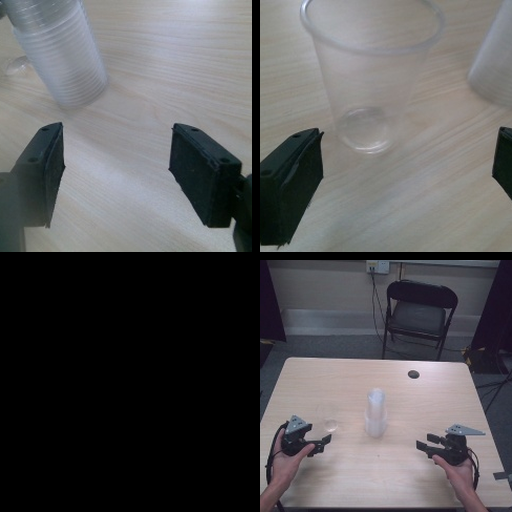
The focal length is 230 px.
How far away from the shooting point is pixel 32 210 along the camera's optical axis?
73 mm

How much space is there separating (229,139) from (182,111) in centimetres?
4.6

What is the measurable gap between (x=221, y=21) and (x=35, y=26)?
0.721 feet

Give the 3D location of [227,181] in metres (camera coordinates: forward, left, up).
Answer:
(0.074, -0.031, -0.017)

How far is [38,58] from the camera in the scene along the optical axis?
204mm

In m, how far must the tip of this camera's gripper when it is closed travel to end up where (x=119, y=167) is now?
0.083

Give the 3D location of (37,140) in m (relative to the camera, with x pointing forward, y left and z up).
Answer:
(0.084, 0.034, -0.005)

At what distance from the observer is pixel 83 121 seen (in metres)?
0.234

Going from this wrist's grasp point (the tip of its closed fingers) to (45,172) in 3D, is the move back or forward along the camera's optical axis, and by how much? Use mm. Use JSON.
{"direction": "back", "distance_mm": 41}

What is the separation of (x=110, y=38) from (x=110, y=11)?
8.9 centimetres

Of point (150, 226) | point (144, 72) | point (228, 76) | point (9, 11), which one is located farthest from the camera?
point (144, 72)

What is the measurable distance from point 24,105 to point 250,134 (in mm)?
241

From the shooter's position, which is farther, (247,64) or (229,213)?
(247,64)

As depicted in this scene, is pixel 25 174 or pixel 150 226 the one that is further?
pixel 150 226

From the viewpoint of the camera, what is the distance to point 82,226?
16.6 cm

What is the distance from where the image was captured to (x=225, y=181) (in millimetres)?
74

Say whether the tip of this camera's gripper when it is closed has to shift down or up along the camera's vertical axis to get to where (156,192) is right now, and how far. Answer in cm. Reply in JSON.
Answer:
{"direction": "down", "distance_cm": 4.2}

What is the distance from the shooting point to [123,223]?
0.531 ft

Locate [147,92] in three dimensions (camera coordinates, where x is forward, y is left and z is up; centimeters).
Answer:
(24.0, -2.1, 3.4)

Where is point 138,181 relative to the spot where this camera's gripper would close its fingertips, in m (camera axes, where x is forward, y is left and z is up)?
(0.067, -0.014, -0.036)

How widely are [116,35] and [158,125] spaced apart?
181 mm

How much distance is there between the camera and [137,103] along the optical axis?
233 mm

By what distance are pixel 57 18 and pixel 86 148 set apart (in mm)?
116

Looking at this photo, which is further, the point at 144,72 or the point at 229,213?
the point at 144,72

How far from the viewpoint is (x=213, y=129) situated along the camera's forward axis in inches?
7.69

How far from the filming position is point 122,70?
27.2cm

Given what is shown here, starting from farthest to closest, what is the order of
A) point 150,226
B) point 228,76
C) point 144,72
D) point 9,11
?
point 144,72, point 228,76, point 9,11, point 150,226
